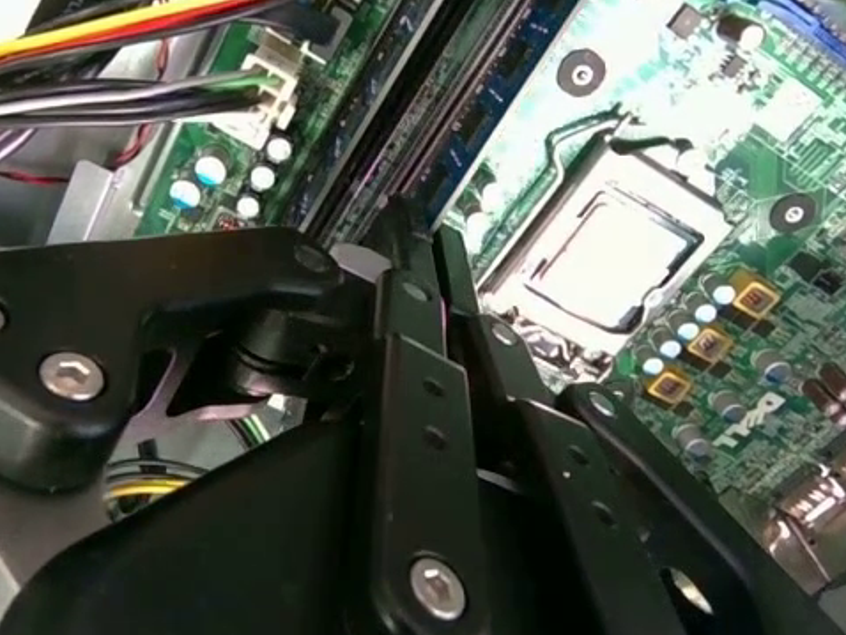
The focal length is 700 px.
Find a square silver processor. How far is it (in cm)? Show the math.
Pixel: (618, 239)
Endpoints: (547, 328), (672, 174)
Size in the image = sqrt((672 - 547)^2 + (328 - 174)^2) = 198 px
Physical size: about 5.4 cm
Depth = focal length * physical size / size in the image = 700 * 5.4 / 198 = 19.1 cm
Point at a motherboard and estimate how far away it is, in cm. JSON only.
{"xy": [666, 130], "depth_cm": 17.8}
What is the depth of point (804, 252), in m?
0.20
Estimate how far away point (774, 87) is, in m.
0.17
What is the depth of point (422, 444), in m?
0.09
